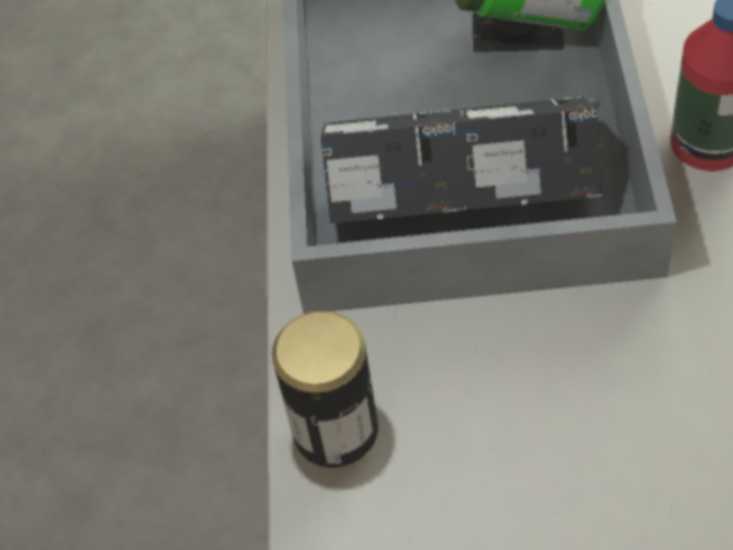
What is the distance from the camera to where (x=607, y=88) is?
1.206 meters

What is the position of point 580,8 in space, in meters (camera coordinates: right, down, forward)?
(0.187, -0.234, 1.154)

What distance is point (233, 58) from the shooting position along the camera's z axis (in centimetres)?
215.6

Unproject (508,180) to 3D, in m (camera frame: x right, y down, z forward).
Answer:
(0.116, -0.077, 1.078)

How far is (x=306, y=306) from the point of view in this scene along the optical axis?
42.74 inches

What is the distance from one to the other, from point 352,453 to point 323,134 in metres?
0.261

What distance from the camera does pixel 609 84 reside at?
3.935ft

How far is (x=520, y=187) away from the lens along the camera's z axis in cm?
107.9

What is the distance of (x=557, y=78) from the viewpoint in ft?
3.999

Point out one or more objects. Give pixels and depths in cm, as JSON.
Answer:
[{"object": "bottle", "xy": [718, 87], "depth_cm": 106.0}, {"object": "can", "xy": [326, 388], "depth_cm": 91.4}, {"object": "box", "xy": [461, 160], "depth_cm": 107.4}]

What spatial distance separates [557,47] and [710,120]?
0.659ft

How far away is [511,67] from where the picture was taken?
48.49 inches

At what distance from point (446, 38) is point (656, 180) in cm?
30.2

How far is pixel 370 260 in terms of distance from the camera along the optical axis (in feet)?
3.412
